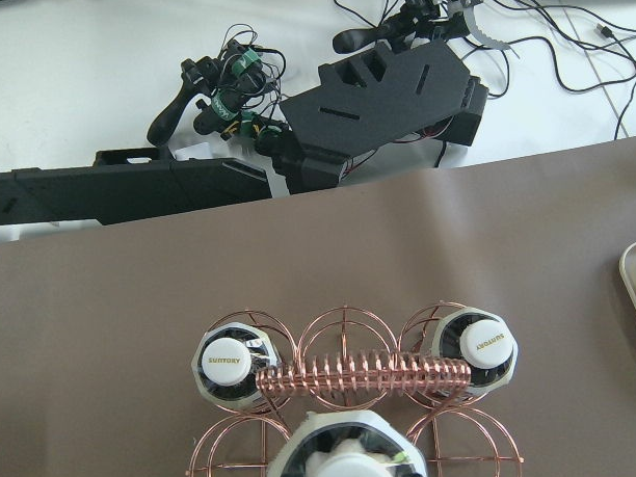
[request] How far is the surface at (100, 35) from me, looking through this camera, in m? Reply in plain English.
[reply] The surface at (100, 35) is at a depth of 0.844 meters.
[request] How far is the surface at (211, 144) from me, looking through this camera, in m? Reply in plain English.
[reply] The surface at (211, 144) is at a depth of 0.742 meters.
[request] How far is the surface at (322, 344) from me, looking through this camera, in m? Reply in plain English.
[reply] The surface at (322, 344) is at a depth of 0.530 meters.
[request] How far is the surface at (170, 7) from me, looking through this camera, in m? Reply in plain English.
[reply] The surface at (170, 7) is at a depth of 0.864 meters.
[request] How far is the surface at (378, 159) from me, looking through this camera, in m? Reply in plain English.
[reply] The surface at (378, 159) is at a depth of 0.725 meters.
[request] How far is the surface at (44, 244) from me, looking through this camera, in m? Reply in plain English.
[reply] The surface at (44, 244) is at a depth of 0.580 meters.
